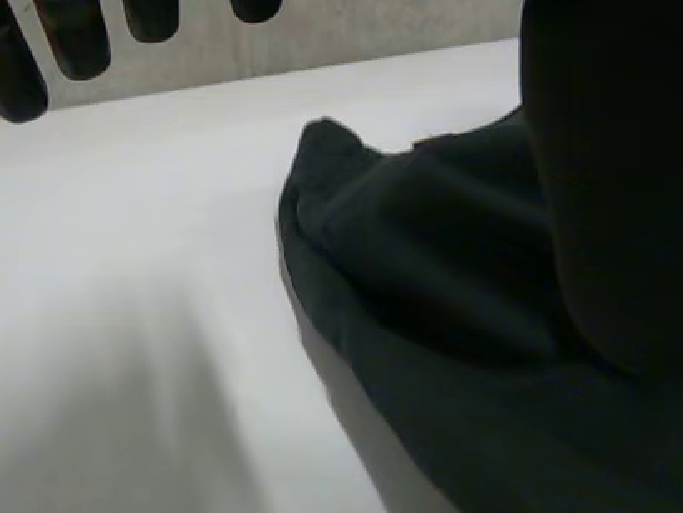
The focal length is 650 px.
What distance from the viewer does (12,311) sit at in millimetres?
291

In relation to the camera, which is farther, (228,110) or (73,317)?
(228,110)

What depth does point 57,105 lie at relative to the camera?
63.5 centimetres

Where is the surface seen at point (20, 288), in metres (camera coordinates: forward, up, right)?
(0.310, -0.016, -0.160)

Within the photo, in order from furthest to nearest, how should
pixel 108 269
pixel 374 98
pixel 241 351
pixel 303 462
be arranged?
1. pixel 374 98
2. pixel 108 269
3. pixel 241 351
4. pixel 303 462

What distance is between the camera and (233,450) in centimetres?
22.9

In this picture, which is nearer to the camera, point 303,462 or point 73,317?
point 303,462

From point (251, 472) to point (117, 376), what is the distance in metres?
0.072

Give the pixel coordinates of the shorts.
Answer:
(540, 417)

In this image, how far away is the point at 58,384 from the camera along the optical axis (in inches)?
9.77

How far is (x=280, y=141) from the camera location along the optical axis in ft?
1.605

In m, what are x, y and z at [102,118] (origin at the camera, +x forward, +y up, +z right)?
(0.590, 0.129, -0.224)

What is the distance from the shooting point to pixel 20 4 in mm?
584

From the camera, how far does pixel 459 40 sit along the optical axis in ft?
2.585

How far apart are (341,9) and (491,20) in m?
0.194

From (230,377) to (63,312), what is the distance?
0.302 feet

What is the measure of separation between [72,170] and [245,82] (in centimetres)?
27.3

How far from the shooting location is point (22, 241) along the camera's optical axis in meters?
0.356
